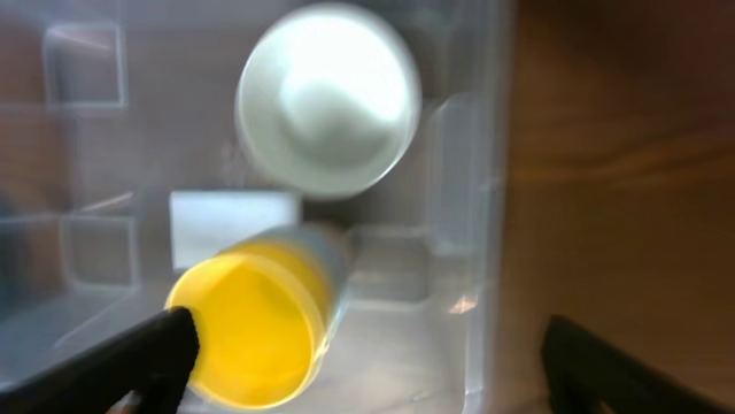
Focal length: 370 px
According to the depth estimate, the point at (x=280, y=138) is 28 centimeters from the camera.
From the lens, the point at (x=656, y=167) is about 29 centimeters away.
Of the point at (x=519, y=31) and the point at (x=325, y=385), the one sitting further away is the point at (x=325, y=385).
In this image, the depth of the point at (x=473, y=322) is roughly 33 centimeters.
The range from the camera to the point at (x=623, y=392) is 6 centimeters.
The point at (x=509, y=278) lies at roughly 32 centimeters from the camera.
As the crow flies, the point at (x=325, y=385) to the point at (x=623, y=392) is 33 centimeters.
